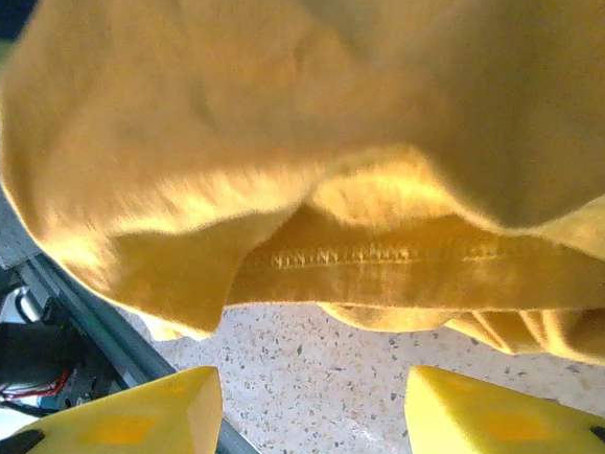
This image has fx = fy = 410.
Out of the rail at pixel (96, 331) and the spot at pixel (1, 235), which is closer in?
In the depth comparison of the rail at pixel (96, 331) and the spot at pixel (1, 235), the closer one is the spot at pixel (1, 235).
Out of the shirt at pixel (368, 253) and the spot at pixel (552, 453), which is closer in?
In the depth comparison of the shirt at pixel (368, 253) and the spot at pixel (552, 453), the closer one is the spot at pixel (552, 453).
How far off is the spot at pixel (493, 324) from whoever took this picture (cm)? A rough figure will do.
The distance from the camera to the spot at pixel (493, 324) is 14 cm.
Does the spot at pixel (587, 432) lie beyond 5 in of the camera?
No.
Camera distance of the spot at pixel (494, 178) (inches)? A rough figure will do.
The spot at pixel (494, 178) lies at roughly 3 in from the camera.
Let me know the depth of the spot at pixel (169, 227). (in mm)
Looking through the camera, the spot at pixel (169, 227) is about 83 mm away.
